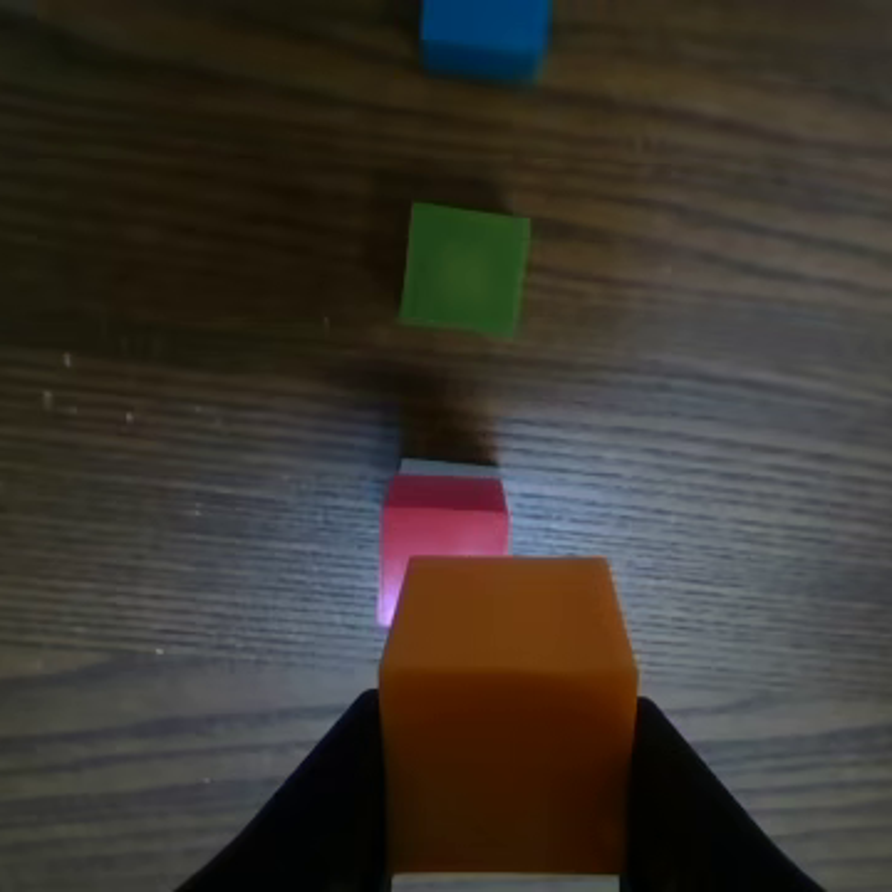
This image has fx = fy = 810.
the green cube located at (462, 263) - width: 2.6 centimetres
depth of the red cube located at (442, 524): 16.2 centimetres
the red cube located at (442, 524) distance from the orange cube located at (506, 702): 8.2 centimetres
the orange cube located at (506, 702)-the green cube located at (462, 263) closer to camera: The orange cube
